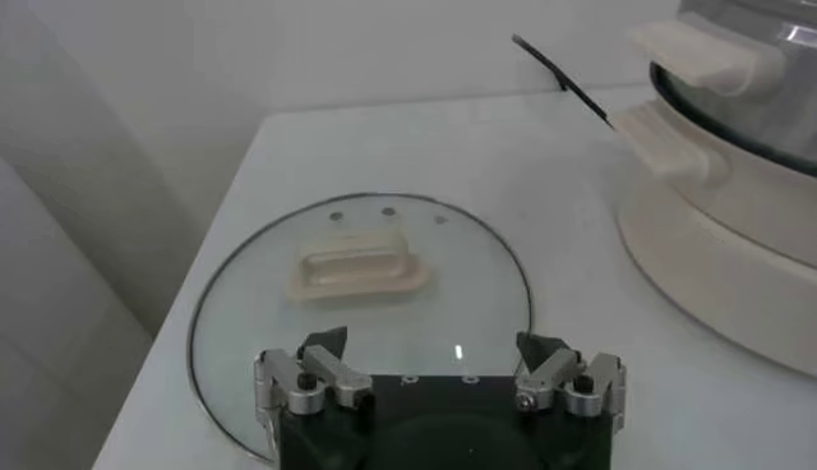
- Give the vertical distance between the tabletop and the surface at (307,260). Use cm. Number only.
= 5.5
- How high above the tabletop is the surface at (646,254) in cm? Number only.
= 2.3
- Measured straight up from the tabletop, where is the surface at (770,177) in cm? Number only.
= 13.7
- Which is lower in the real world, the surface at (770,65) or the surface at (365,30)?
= surface at (365,30)
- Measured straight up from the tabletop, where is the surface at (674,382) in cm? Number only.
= 0.0
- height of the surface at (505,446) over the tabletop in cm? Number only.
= 17.1
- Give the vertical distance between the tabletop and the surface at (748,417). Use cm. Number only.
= 0.0
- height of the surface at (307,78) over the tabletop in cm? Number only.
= 4.9
